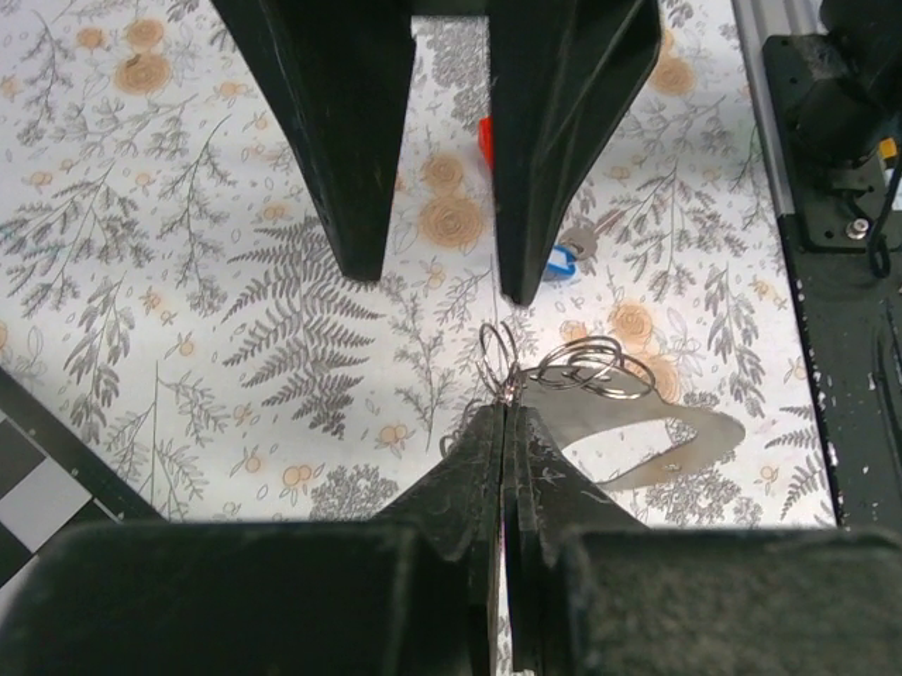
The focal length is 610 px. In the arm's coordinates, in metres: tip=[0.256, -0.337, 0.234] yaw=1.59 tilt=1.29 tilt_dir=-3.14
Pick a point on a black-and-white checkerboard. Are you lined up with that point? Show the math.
Black-and-white checkerboard: at (19, 485)
Spot straight below the gripper: (498, 528)
Error right in the picture ≈ -0.258 m
Error up in the picture ≈ 0.016 m
Picture right, in the arm's axes = (cos(yaw), sin(yaw)) = (cos(1.59), sin(1.59)) = (-0.019, 1.000)
Picture up, in the arm's axes = (-sin(yaw), cos(yaw)) = (-1.000, -0.019)
Move = error right × picture right + error up × picture up = -0.258 × (-0.019, 1.000) + 0.016 × (-1.000, -0.019) = (-0.011, -0.258) m
Target = tip + move = (0.256, -0.337) + (-0.011, -0.258) = (0.245, -0.595) m
Distance to move = √((-0.011)² + (-0.258)²) = 0.258 m
Lined up (within 0.02 m)? 0.258 ≥ 0.02, so no
